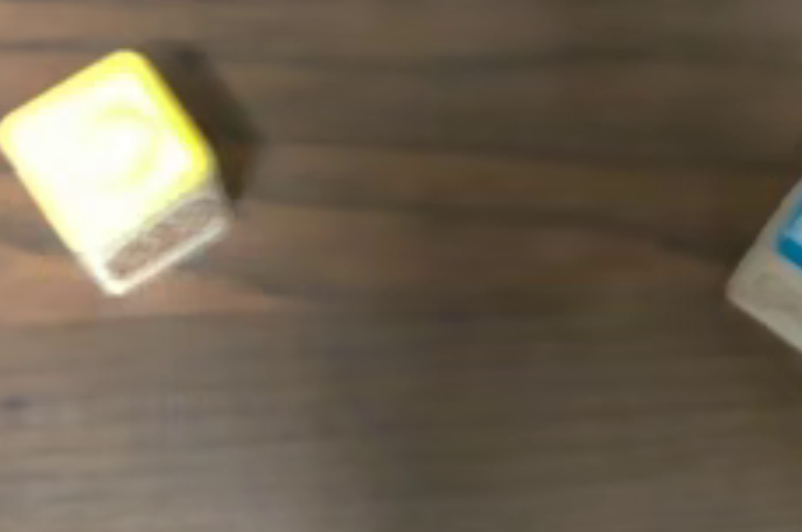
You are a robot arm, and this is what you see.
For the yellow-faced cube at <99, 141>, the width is 1.2 in.
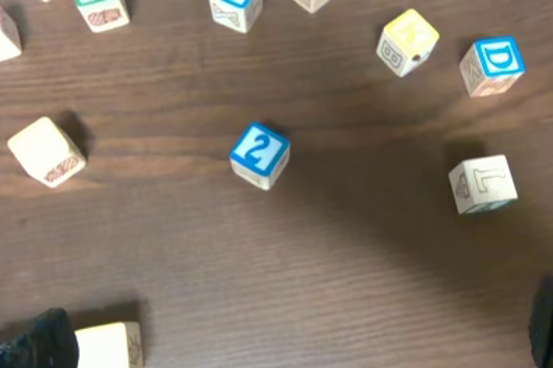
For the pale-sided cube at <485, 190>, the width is 1.5 in.
